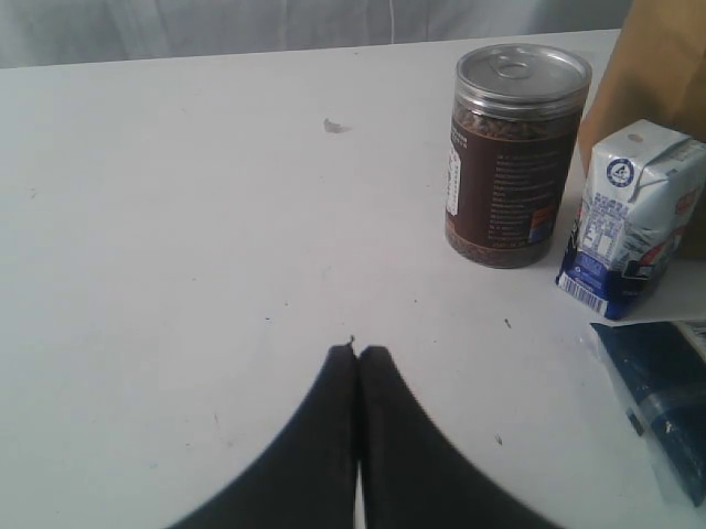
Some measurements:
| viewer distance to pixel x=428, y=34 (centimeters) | 76.3 |
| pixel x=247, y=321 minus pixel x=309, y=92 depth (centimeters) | -25.9 |
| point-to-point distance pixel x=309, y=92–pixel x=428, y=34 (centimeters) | 26.5 |
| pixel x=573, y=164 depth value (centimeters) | 44.3 |
